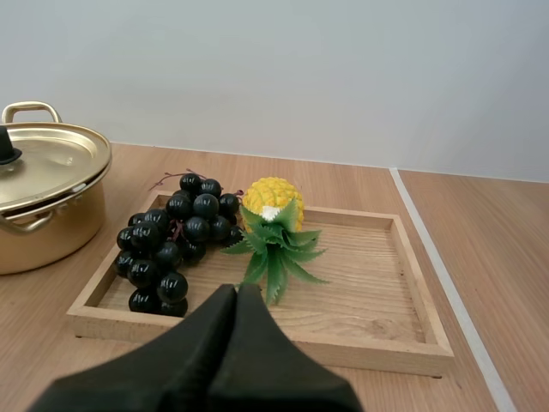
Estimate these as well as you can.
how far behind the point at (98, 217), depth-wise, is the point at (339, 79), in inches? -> 4.1
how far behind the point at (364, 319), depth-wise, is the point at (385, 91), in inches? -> 6.7
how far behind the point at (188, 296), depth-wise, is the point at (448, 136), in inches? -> 7.6
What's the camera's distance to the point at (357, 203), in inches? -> 15.9
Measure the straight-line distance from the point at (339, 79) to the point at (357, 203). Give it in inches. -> 6.3
